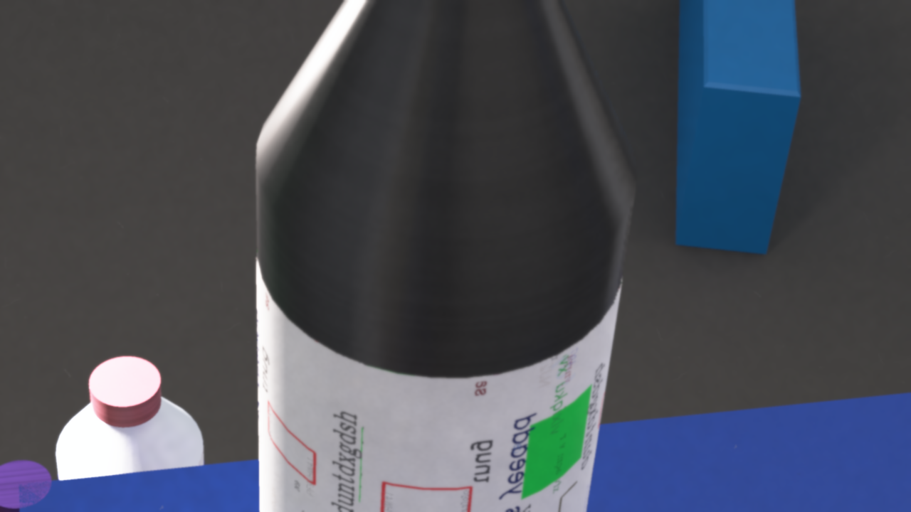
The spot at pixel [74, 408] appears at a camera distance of 187.3 cm.
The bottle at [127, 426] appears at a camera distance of 81.6 cm.
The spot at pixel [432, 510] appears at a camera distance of 35.6 cm.
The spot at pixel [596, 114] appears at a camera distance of 32.8 cm.
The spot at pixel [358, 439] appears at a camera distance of 34.8 cm.
